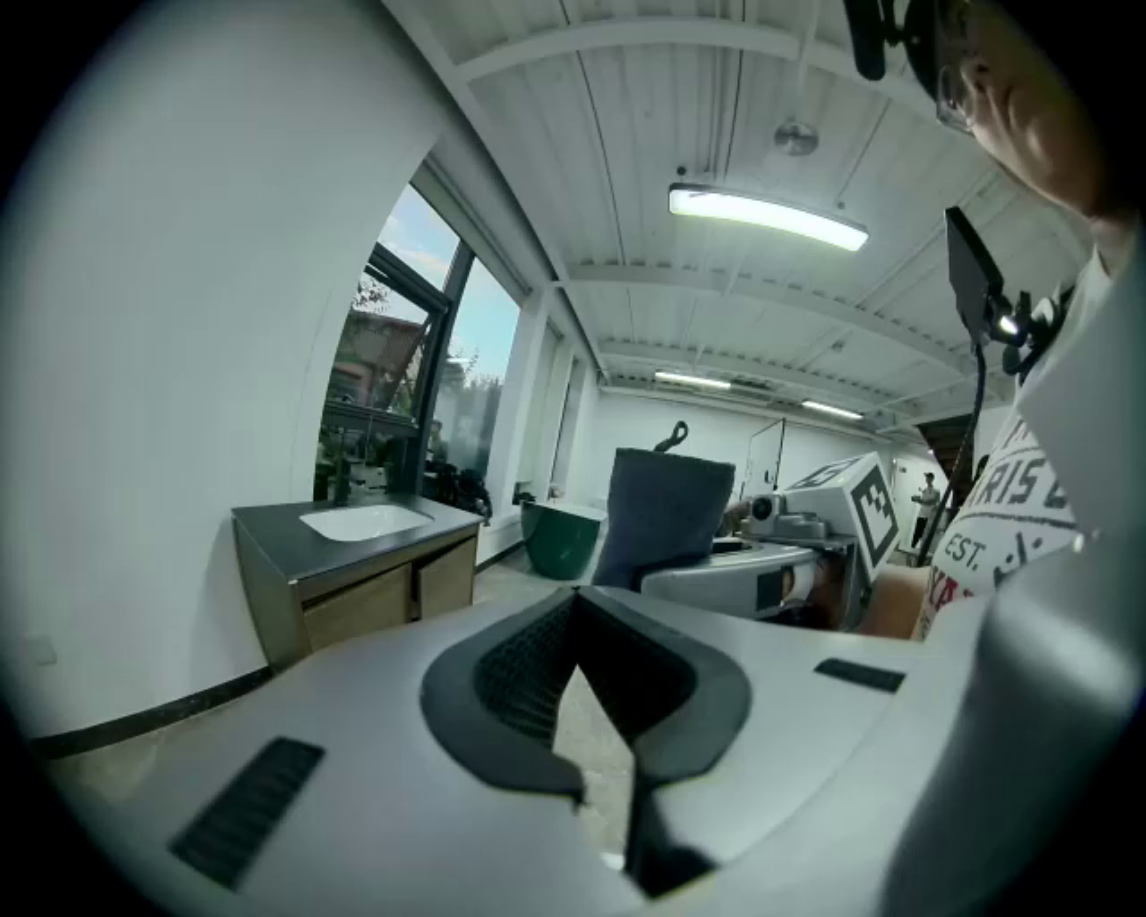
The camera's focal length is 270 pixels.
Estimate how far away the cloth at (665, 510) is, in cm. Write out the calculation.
Real span ≈ 5.9 cm
Endpoints: (655, 570), (676, 455)
Span in pixels = √((676 - 655)² + (570 - 455)²) = 117 px
Distance = focal length · real span / span in pixels = 270 · 5.9 / 117 = 13.6 cm
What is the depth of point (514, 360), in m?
2.462
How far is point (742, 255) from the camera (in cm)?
152.2
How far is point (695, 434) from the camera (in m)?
4.283
